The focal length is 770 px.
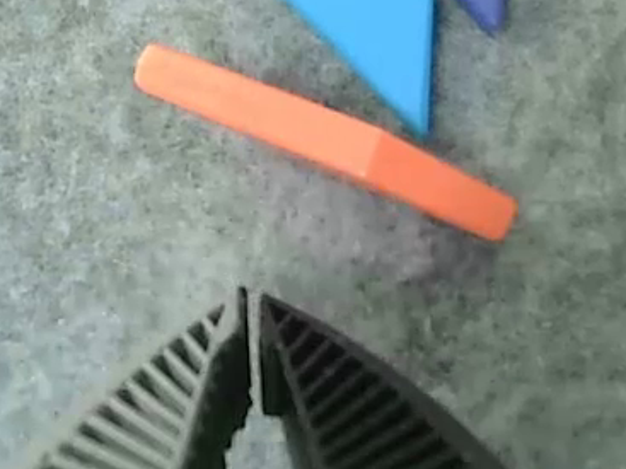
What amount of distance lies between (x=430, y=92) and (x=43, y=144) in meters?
0.093

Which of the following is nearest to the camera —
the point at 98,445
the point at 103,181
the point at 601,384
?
the point at 98,445

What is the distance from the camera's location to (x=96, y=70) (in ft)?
0.616

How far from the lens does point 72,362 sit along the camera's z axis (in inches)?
7.04

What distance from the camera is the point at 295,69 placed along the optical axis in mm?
179

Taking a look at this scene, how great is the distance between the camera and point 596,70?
16.6cm

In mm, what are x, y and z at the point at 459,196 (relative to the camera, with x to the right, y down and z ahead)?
(29, -7, 151)

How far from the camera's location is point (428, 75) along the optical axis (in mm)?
165

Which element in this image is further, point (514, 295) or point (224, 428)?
point (514, 295)

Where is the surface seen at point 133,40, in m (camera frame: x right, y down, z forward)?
(-0.043, -0.047, 0.188)

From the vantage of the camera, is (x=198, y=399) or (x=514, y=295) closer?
(x=198, y=399)

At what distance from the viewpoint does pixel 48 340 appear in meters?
0.181

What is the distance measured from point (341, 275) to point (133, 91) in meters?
0.068

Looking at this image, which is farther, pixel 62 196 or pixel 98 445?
pixel 62 196

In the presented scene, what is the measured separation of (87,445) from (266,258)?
0.264ft

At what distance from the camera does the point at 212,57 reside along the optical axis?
183 millimetres

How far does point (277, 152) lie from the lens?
0.579ft

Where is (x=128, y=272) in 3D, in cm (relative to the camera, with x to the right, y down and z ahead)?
(-4.3, 0.9, 17.9)

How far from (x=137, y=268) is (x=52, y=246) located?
22mm

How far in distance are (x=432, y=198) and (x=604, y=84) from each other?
50 mm

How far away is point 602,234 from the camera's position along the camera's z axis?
161 mm

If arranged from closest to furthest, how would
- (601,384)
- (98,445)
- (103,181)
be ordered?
(98,445) < (601,384) < (103,181)

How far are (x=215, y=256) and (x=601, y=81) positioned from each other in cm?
9.3
